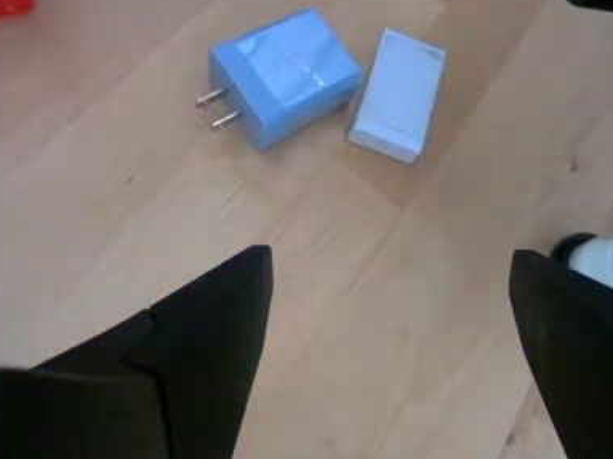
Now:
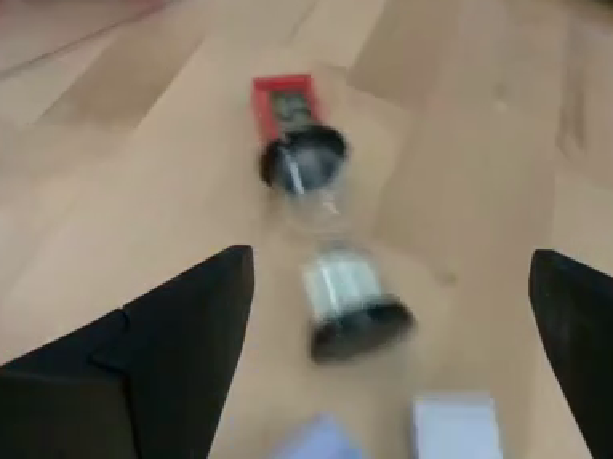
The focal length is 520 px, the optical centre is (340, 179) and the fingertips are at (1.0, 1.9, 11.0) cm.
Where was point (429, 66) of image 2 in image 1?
out of view
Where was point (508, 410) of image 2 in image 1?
[451, 85]
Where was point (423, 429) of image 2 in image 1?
[380, 53]
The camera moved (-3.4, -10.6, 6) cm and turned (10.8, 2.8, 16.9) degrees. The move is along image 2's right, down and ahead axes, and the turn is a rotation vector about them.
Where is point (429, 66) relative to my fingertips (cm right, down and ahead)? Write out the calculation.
Same point in image 1: out of view, so can't triangulate
Depth ≈ 35.4 cm
Right of the camera = (x − centre x) × depth / focal length = (429 − 340) × 35.4 / 520 = 6.1 cm
Down from the camera = (y − centre y) × depth / focal length = (66 − 179) × 35.4 / 520 = -7.7 cm
From the fingertips = (right, down, depth) − fingertips = (6.1, -7.7, 35.4) − (1.0, 1.9, 11.0) = (5.1, -9.6, 24.4) cm
Would closing now pinch that exact spot? no
